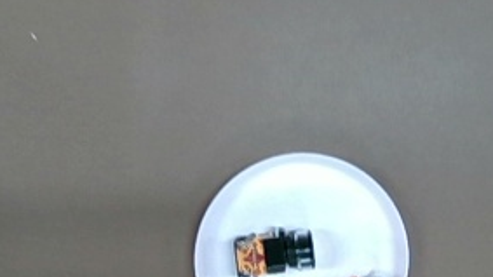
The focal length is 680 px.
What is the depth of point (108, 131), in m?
0.58
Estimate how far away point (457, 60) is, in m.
0.58
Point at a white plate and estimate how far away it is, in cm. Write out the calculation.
Pixel: (321, 194)
Endpoints: (195, 259), (408, 259)
Span in pixels = 408 - 195 = 213 px
True span ≈ 18.4 cm
Distance from the camera = focal length × true span / span in pixels = 680 × 18.4 / 213 = 58.7 cm
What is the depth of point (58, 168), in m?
0.58
